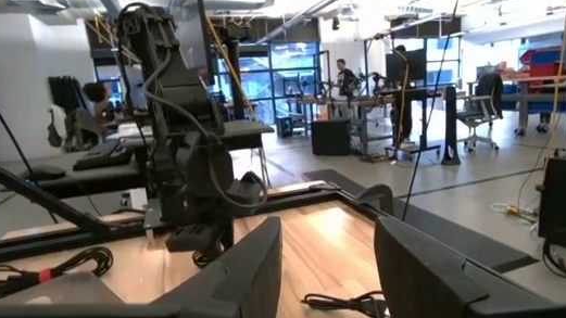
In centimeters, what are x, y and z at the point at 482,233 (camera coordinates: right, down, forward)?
(143.9, 53.9, 244.1)

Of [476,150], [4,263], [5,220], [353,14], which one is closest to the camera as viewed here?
[4,263]

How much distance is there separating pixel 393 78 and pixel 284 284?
4317mm

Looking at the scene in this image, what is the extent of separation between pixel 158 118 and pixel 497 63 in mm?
5786

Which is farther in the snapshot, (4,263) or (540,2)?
(540,2)

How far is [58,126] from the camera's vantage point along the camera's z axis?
4925 mm

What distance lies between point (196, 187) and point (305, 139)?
557.0 cm

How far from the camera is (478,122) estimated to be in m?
4.41

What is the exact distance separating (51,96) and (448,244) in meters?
5.30

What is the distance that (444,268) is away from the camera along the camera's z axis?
69 mm

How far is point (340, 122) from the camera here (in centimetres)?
506.7

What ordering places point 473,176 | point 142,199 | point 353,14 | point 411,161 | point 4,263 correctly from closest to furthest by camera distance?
point 4,263 < point 142,199 < point 473,176 < point 411,161 < point 353,14

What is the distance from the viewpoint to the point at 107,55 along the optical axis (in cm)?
548.4

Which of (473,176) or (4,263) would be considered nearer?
(4,263)

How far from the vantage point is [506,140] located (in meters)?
4.88

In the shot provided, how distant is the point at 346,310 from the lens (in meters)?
0.41

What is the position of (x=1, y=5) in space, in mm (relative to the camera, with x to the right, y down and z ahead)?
(-3704, -2018, 4891)

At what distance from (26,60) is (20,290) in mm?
5789

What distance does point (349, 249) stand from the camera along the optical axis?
573 mm

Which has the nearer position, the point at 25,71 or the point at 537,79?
the point at 537,79

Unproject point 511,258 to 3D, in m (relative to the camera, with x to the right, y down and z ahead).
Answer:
(1.405, 0.615, 2.069)

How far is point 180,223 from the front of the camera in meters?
0.72

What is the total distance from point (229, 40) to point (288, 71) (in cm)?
438.0
